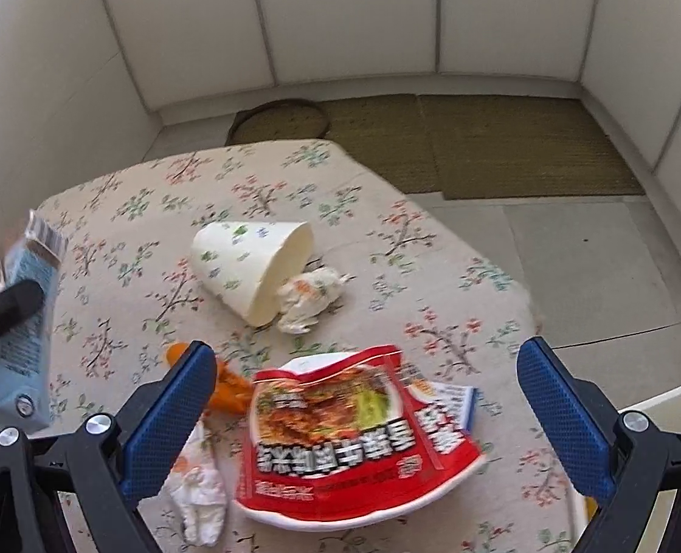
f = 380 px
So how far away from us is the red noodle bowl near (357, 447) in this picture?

~16 centimetres

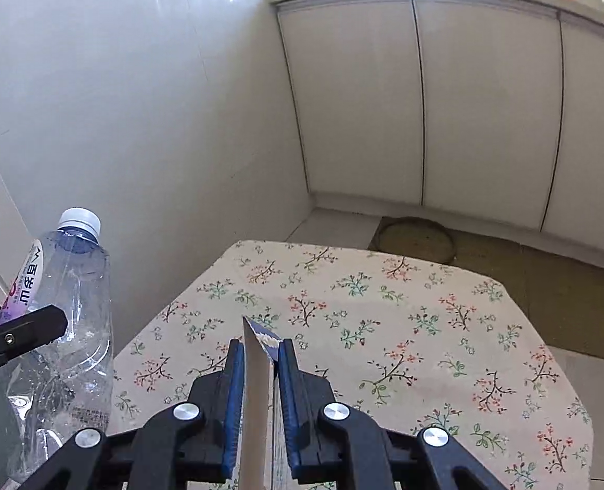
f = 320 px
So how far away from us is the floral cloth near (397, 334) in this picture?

~35 centimetres

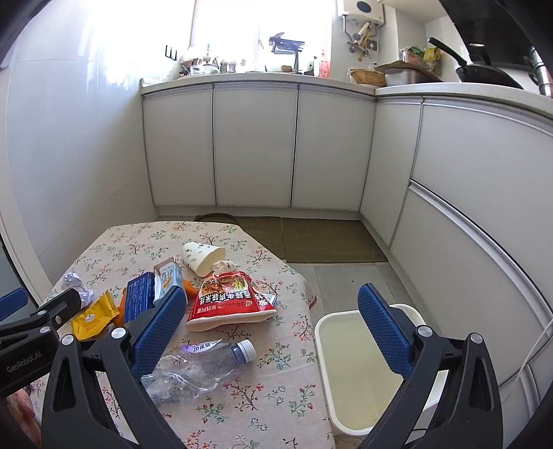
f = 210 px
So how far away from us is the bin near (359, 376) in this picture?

~37 centimetres

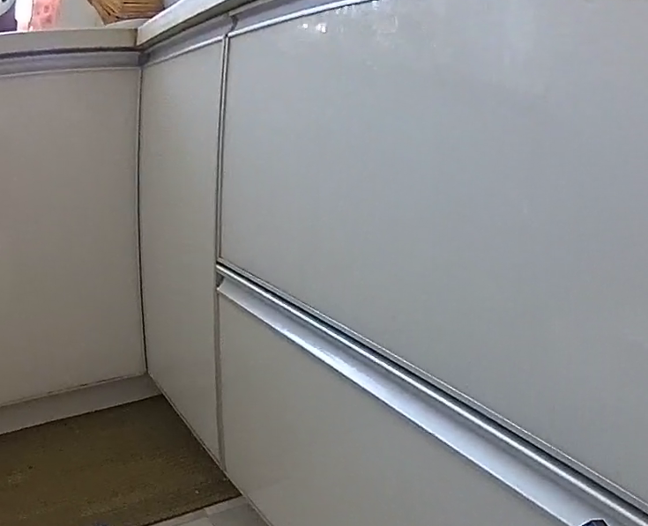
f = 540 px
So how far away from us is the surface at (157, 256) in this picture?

~91 centimetres

